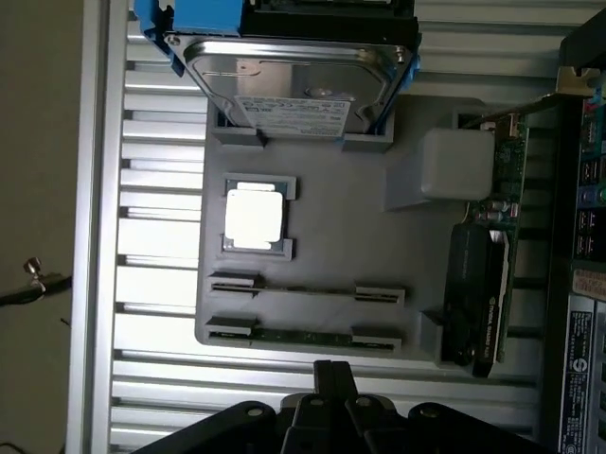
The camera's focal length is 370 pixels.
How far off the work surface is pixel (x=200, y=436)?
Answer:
8.4 inches
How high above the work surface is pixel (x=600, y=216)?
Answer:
1.6 inches
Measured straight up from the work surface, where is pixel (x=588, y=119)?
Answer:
1.0 inches
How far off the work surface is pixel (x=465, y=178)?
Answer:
5.8 inches
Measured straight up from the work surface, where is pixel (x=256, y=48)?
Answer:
6.0 inches
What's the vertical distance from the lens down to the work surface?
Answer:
11.8 inches
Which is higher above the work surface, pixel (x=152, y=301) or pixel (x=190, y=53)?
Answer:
pixel (x=190, y=53)
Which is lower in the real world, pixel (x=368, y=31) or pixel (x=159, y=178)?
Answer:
pixel (x=159, y=178)
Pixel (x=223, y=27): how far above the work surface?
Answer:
6.4 inches
